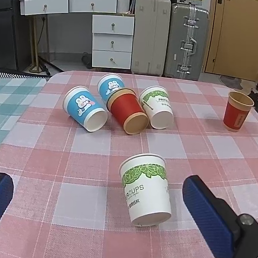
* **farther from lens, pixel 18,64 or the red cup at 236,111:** pixel 18,64
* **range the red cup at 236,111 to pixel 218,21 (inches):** 83.9
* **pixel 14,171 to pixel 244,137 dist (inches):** 20.9
